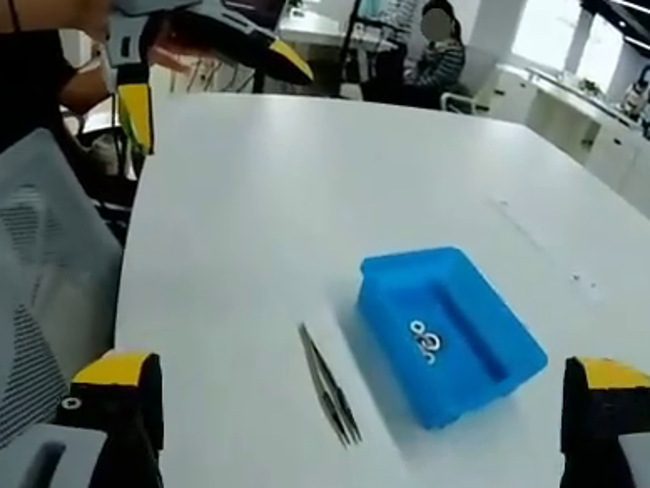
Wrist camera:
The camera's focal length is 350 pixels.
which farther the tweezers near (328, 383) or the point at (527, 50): The point at (527, 50)
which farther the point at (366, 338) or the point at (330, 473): The point at (366, 338)
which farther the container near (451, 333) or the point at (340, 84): The point at (340, 84)
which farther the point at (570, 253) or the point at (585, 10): The point at (585, 10)
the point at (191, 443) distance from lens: 22.0 cm
